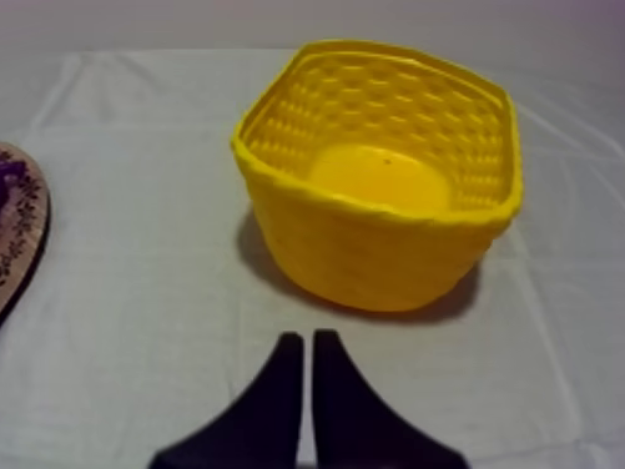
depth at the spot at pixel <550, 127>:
53.6 centimeters
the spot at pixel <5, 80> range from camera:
51.7 centimeters
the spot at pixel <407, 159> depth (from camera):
44.4 centimeters
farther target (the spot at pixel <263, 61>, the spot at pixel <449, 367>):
the spot at pixel <263, 61>
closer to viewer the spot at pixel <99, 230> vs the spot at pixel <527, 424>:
the spot at pixel <527, 424>
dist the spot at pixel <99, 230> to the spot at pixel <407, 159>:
27.9 centimeters
